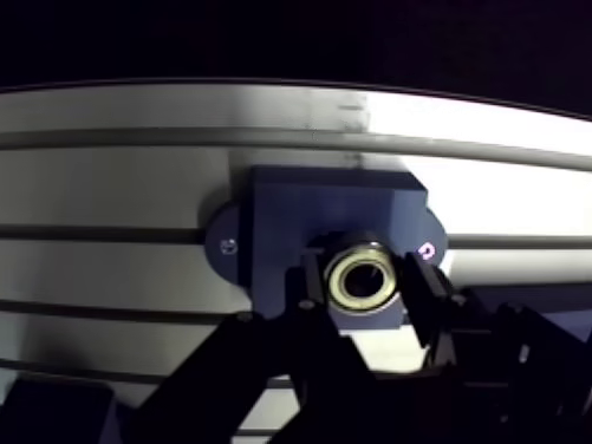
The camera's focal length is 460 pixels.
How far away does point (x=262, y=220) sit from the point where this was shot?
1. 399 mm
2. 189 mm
2.
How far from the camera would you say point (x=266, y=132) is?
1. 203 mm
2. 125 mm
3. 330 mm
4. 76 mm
1.
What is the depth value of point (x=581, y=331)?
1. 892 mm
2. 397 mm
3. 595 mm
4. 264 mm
4.
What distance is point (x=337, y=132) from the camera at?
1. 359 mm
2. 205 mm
2.
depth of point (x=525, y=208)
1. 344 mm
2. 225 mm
2.
